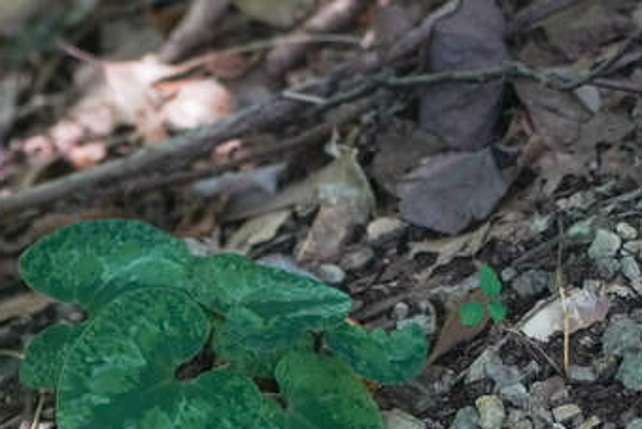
Can you tell me whether the spot at [17, 303] or the mottled green leaf at pixel [150, 390] is closer to the camera?
A) the mottled green leaf at pixel [150, 390]
B) the spot at [17, 303]
A
Can you tell me whether the spot at [456, 222] or the green foliage at pixel [206, 394] is closer to the camera?
A) the green foliage at pixel [206, 394]
B) the spot at [456, 222]
A
Need depth of the curled dry leaf at pixel [565, 312] from the camera.
A) 26 cm
B) 68 cm
C) 16 cm
D) 42 cm
B
how far away is the spot at [597, 394] from the camera in this shot
A) 95 cm
B) 200 cm
C) 66 cm
D) 138 cm
C
Judging from the image, how far is the mottled green leaf at pixel [150, 390] from the green foliage at pixel [206, 394]? In cm, please. A rough figure will do.
2 cm
In this picture, how far from the camera is the spot at [599, 284]?
A) 69 cm
B) 39 cm
A
How far would I have to move to get from the curled dry leaf at pixel [565, 312] to the spot at [456, 222] in a straight line?
A) 9 cm
B) 1 cm
C) 3 cm
D) 5 cm
A
How far do you reckon the spot at [17, 303] is from the spot at [599, 284]?
A) 30 cm
B) 46 cm
A
